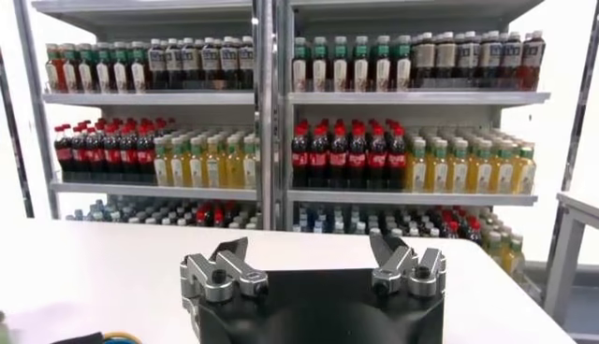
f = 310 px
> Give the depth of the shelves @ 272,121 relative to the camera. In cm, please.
102.3 cm
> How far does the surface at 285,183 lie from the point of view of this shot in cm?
113.0 cm
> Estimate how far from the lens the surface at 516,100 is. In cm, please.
101.9 cm
